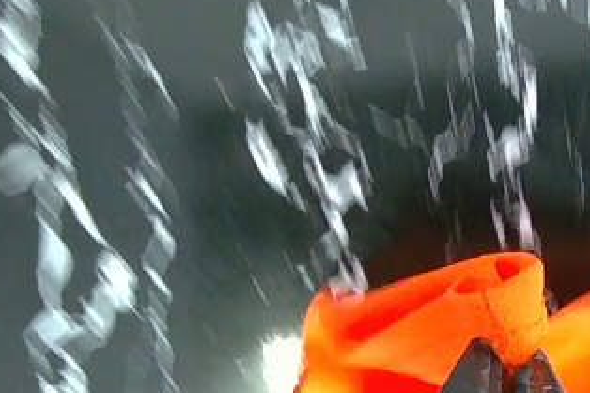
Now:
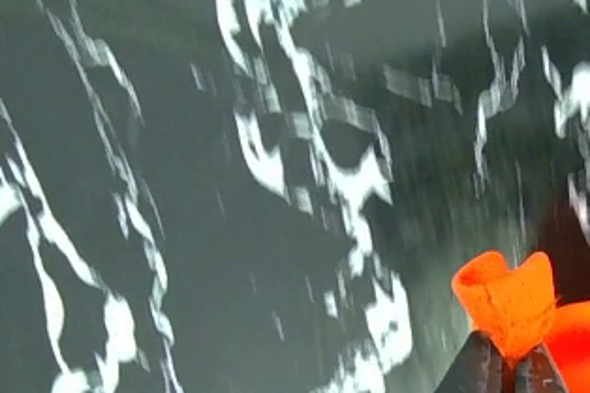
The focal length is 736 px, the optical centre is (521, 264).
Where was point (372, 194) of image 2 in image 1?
[352, 200]
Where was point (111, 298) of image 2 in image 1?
[116, 256]
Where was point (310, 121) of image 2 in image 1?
[312, 141]
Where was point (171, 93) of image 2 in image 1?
[202, 103]
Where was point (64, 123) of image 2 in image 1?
[101, 111]
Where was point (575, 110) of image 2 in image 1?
[503, 161]
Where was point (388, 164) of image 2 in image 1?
[367, 180]
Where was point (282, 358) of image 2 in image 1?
[260, 316]
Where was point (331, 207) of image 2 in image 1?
[319, 206]
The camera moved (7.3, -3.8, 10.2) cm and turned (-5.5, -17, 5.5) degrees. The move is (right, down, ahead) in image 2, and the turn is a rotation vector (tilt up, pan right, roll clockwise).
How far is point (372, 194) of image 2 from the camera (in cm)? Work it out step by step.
In image 1: (352, 200)
Lens distortion: small
With the camera's turn undone = (352, 200) rotated by (5.5, 17, -5.5) degrees = (564, 136)
Disparity in x = 564 - 372 = 192 px
Pixels from centre = 564 - 521 = 43 px
Depth = (focal length · move right - pixels from centre · move ahead) / disparity = (736 · 7.3 - 43 · 10.2) / 192 = (5372.8 - 438.6) / 192 = 4934.2 / 192 = 25.7 cm
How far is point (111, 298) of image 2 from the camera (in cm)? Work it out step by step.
In image 1: (116, 256)
Lens distortion: small
With the camera's turn undone = (116, 256) rotated by (5.5, 17, -5.5) degrees = (364, 214)
Disparity in x = 364 - 111 = 253 px
Pixels from centre = 364 - 521 = -157 px
Depth = (focal length · move right - pixels from centre · move ahead) / disparity = (736 · 7.3 - (-157) · 10.2) / 253 = (5372.8 - (-1601.4)) / 253 = 6974.2 / 253 = 27.6 cm
